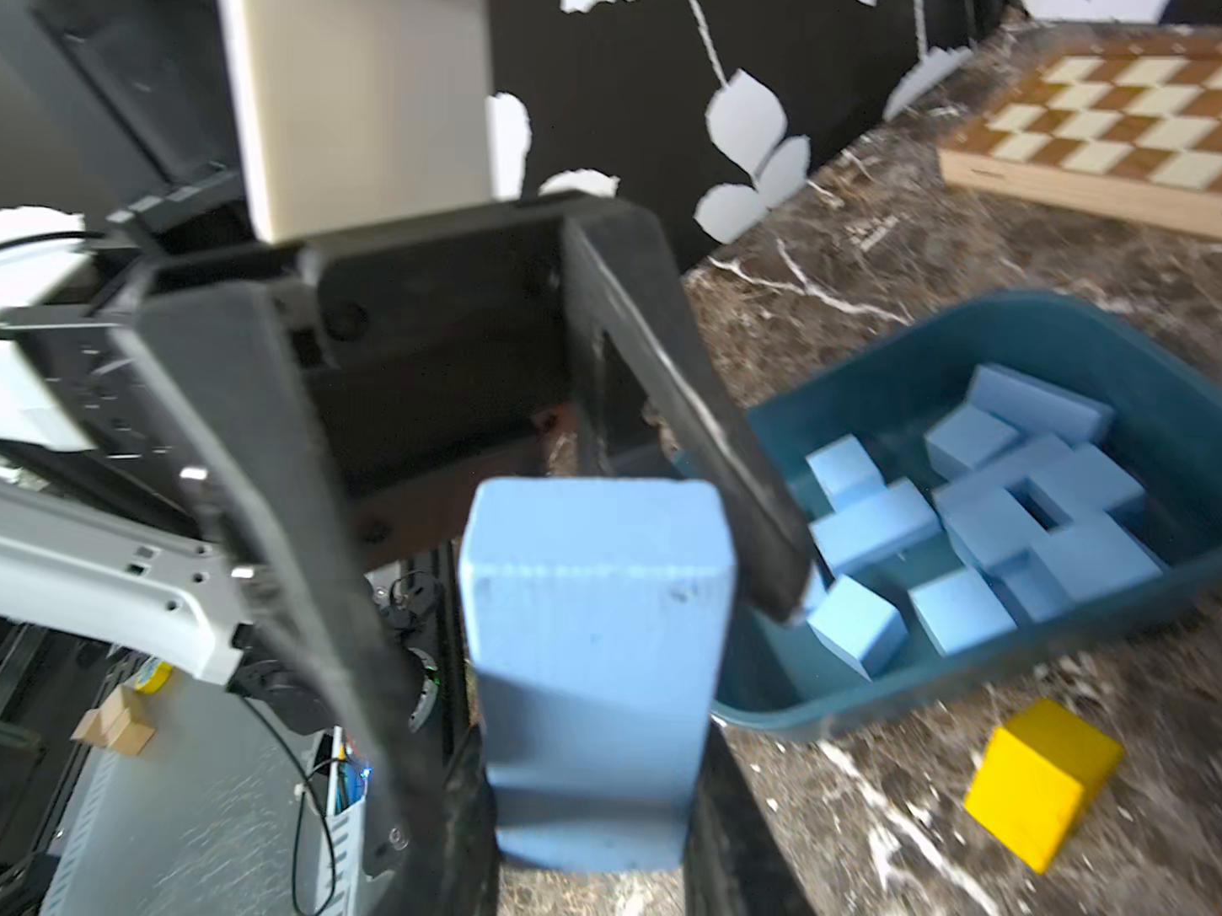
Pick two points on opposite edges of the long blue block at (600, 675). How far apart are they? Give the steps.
Actual size: about 2.8 cm
Opposite edges: (476, 675), (717, 675)
Size in the image = 717 - 476 = 241 px
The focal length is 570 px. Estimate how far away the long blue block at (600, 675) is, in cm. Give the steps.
Depth = focal length * actual size / size in the image = 570 * 2.8 / 241 = 6.6 cm
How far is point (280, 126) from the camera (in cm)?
9.8
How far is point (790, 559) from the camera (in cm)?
8.0
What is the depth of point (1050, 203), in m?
0.395
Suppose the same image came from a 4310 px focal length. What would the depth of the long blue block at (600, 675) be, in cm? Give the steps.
Depth = focal length * actual size / size in the image = 4310 * 2.8 / 241 = 50.1 cm
